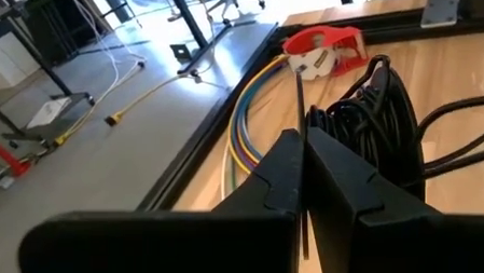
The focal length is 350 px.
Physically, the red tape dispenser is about 5 in in length.
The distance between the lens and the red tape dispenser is 22 in.
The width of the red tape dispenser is 3 in.
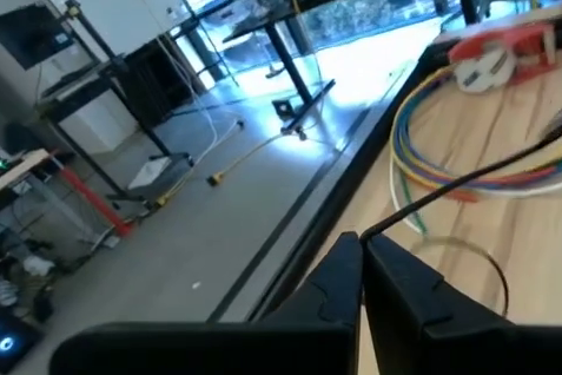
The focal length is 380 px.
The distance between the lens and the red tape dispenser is 20 in.
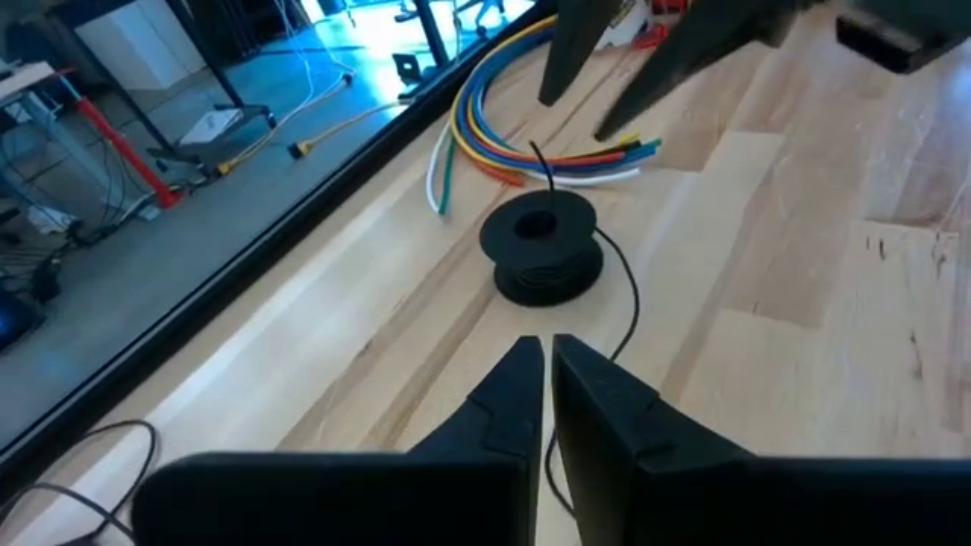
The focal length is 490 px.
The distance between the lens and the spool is 11 in.
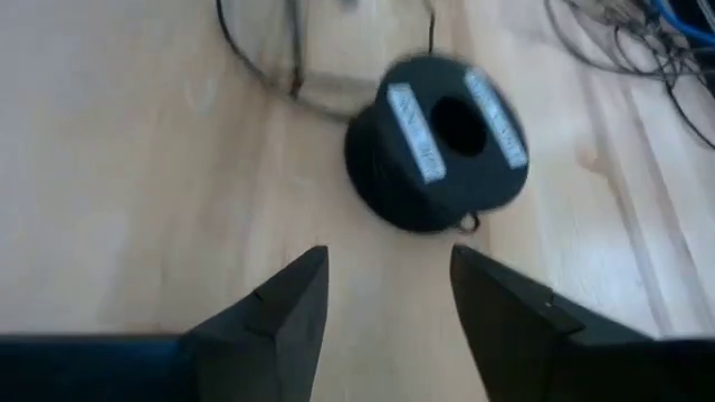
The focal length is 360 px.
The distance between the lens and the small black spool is 5 in.
